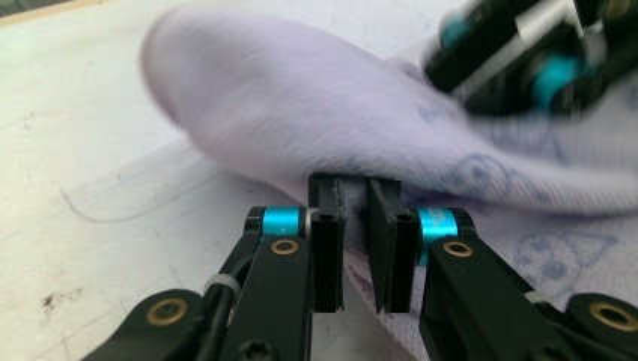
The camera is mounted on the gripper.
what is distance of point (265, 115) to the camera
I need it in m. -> ~0.093 metres.
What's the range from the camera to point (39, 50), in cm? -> ~22.6 centimetres.
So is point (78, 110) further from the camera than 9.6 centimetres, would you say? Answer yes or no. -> Yes.
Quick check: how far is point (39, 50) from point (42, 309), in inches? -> ~7.8 inches.
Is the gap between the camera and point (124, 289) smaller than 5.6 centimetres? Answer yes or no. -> No.
